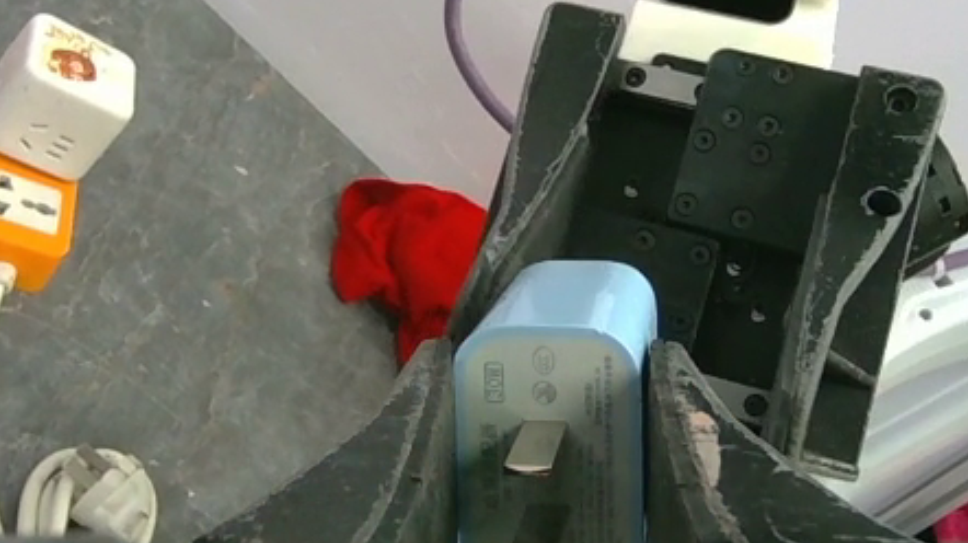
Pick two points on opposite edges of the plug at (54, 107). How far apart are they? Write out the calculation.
Actual size ~ 7.5 cm
Edge pixels: (26, 163), (90, 36)
Apparent size = sqrt((90 - 26)**2 + (163 - 36)**2) = 142 px
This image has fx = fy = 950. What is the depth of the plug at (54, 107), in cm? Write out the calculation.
Depth = focal length * actual size / apparent size = 950 * 7.5 / 142 = 50.2 cm
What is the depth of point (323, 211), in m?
0.724
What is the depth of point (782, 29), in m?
0.271
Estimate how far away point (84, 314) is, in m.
0.505
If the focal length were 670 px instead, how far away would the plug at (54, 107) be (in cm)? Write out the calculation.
Depth = focal length * actual size / apparent size = 670 * 7.5 / 142 = 35.4 cm
